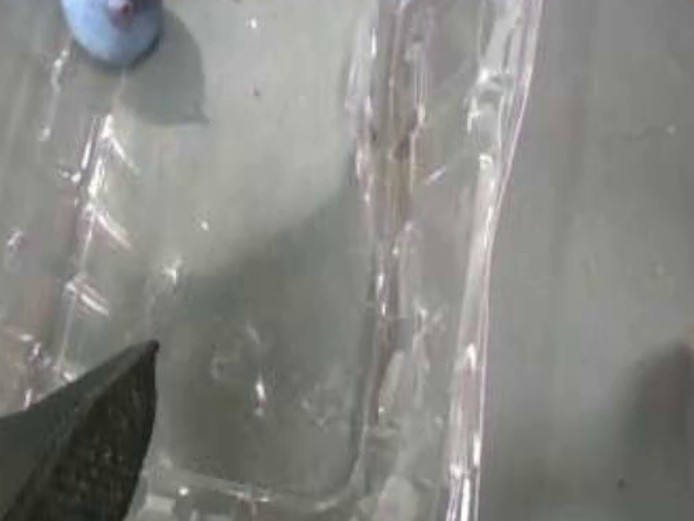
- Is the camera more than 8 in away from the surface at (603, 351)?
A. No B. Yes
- A
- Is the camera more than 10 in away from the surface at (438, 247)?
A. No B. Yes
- A
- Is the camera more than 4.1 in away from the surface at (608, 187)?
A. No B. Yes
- B
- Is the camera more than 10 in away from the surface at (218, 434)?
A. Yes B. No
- B
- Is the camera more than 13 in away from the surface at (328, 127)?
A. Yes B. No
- B
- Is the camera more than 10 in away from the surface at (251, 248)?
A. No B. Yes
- A
